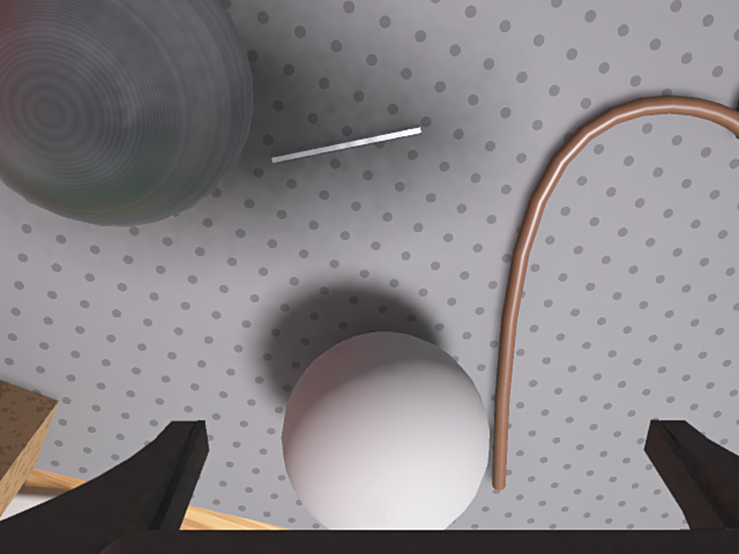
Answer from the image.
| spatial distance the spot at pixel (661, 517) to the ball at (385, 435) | 0.17 m |
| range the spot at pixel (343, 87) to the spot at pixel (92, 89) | 0.08 m |
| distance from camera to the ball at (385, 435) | 0.16 m |
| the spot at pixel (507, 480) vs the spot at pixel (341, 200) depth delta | 0.06 m |
